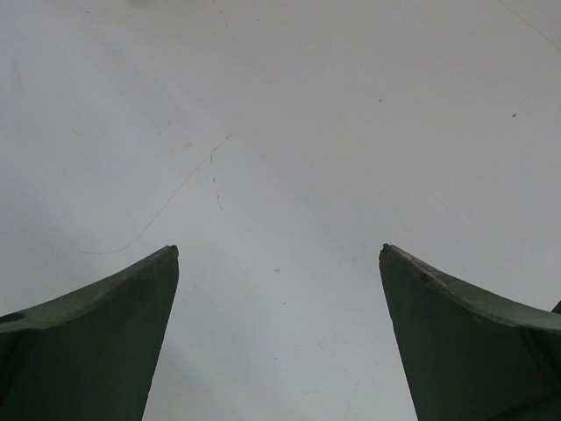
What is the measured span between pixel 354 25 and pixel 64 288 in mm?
354

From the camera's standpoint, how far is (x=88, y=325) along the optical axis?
81 mm

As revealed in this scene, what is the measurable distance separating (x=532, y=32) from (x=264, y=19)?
0.843ft

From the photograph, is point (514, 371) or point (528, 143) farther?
point (528, 143)

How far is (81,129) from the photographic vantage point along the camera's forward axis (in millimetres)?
307

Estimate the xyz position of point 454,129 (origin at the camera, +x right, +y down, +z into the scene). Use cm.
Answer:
(15.7, -7.7, 31.3)

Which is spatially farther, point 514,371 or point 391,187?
point 391,187

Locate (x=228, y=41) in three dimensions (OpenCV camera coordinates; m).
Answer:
(-0.052, -0.161, 0.320)

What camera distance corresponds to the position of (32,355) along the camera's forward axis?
6.3 centimetres

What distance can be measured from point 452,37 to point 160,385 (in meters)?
0.410

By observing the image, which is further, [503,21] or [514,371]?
[503,21]

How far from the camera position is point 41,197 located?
0.300 meters

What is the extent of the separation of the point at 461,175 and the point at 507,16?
0.545ft

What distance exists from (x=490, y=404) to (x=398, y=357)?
237 mm

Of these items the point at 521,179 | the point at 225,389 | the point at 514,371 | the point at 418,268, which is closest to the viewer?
the point at 514,371

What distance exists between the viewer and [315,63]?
318 millimetres

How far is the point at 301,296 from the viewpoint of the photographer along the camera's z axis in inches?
11.58

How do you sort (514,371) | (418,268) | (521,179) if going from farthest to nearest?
(521,179), (418,268), (514,371)

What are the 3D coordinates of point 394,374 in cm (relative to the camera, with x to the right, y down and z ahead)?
(9.4, 13.7, 28.8)

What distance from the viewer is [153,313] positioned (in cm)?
12.1

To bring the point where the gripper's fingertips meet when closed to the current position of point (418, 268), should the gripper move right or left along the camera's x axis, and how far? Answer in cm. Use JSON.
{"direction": "right", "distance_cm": 4.6}

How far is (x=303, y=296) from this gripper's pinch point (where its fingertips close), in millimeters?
155

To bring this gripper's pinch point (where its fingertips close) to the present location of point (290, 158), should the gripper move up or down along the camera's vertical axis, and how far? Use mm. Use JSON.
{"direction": "up", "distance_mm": 67}

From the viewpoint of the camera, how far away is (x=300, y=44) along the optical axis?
12.62 inches

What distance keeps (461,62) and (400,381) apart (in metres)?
0.295

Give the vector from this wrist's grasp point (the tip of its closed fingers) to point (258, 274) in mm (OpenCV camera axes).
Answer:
(-20, 35, 146)

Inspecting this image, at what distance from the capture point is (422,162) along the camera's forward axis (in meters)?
0.309
